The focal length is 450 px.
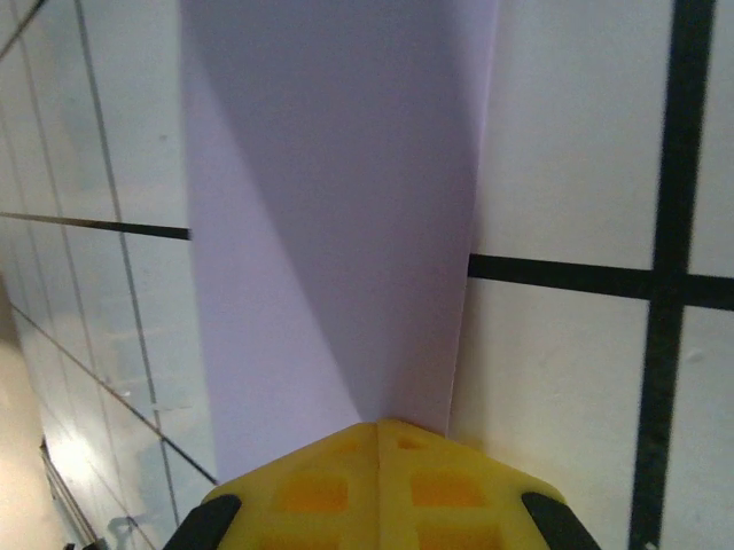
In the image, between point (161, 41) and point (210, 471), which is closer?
point (161, 41)

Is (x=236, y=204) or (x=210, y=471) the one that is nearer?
(x=236, y=204)

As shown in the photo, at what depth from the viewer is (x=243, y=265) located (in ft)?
0.412

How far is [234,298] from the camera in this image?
134 millimetres

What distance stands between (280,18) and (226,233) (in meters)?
0.058

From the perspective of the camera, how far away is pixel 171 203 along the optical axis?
152 millimetres

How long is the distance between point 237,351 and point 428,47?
102mm

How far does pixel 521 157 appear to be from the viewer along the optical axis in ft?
0.217

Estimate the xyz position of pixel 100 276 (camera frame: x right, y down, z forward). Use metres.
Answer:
(-0.136, -0.002, 0.230)

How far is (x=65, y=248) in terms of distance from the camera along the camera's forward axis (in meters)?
0.268

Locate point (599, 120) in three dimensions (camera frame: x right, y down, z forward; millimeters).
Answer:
(30, -21, 58)

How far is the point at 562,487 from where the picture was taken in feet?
0.239

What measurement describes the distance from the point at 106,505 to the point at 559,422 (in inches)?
15.89

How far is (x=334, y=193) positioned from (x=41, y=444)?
68.7 cm

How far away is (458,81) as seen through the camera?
0.234 feet

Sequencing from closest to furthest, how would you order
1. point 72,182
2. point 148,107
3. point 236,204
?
point 236,204 → point 148,107 → point 72,182

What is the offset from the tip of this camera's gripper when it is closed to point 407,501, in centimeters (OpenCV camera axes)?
(0.4, -0.4, -3.1)

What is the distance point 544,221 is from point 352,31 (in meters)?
0.050

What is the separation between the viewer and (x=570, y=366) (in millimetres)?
68

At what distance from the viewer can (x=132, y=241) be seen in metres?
0.186

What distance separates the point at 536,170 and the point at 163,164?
0.419 feet

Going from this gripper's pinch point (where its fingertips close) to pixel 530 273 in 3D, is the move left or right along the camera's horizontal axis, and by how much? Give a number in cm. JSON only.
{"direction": "right", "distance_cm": 2.3}

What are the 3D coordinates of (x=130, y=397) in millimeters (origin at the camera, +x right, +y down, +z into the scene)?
(-126, 62, 239)

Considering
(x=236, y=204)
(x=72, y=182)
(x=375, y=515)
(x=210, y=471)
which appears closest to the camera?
(x=375, y=515)

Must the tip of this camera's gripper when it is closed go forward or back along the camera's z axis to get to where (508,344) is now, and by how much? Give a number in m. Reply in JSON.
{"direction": "back", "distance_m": 0.019}

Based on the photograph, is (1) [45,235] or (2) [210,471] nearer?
(2) [210,471]

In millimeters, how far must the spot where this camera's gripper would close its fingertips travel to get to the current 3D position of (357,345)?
21
